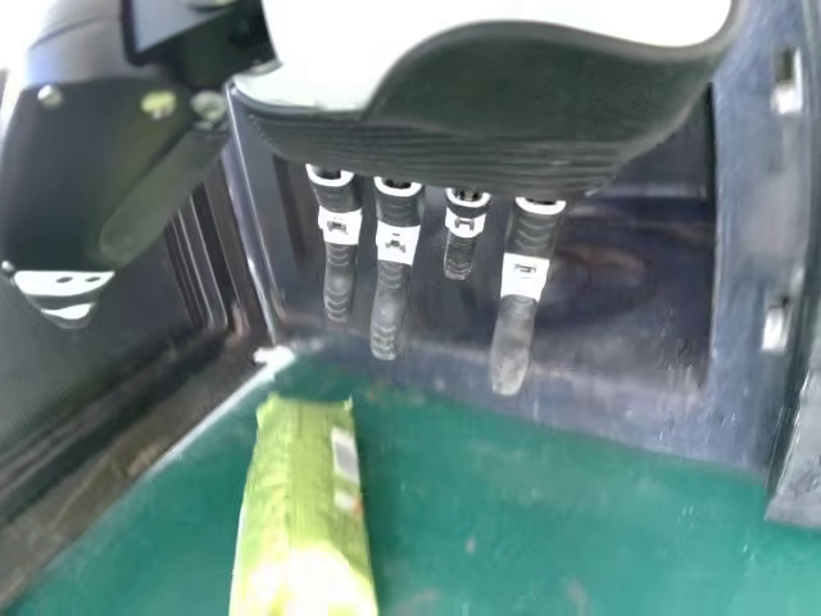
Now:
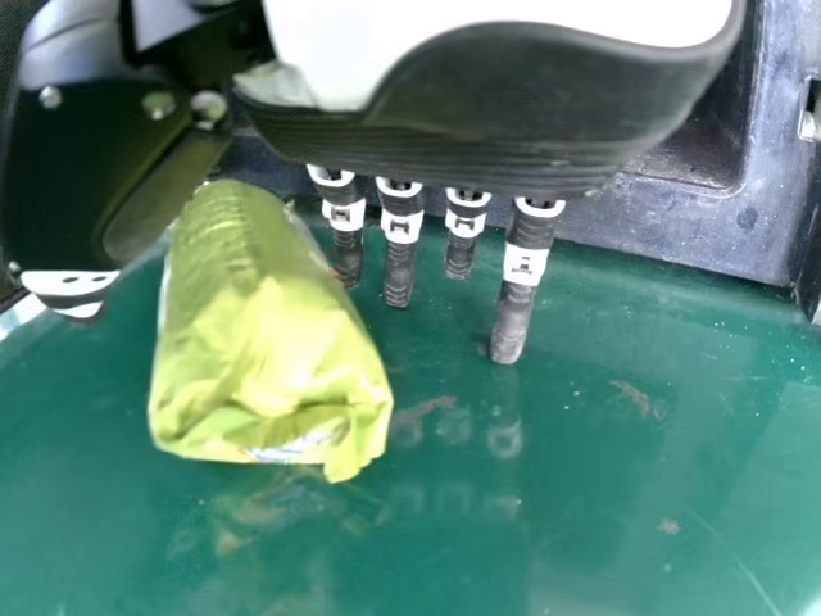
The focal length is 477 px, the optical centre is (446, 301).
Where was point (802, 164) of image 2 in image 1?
[765, 373]
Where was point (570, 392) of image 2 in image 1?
[529, 588]
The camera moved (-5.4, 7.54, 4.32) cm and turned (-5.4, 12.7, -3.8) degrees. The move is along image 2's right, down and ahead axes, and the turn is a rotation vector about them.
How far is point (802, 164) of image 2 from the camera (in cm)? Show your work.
Match in image 1: (765, 373)
Lens distortion: too large to triangulate
Depth by eye ≈ 15.8 cm
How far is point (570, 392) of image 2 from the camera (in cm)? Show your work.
Match in image 1: (529, 588)
Lens distortion: too large to triangulate
Depth by eye ≈ 15.0 cm
